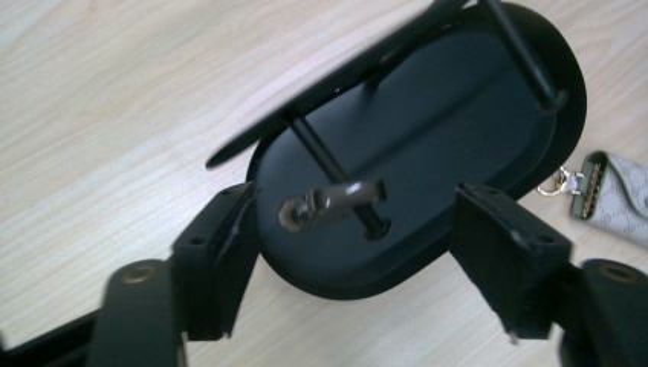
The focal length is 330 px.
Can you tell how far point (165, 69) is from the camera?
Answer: 26cm.
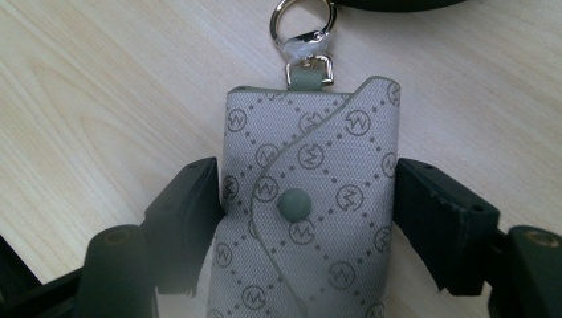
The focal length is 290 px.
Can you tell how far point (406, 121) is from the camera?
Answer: 12cm.
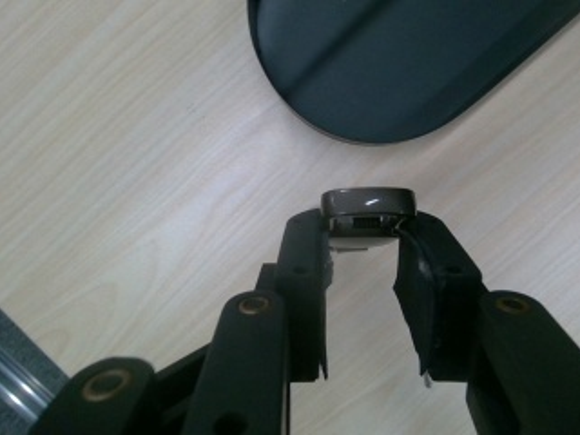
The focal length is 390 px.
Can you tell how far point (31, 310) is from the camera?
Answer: 29cm.
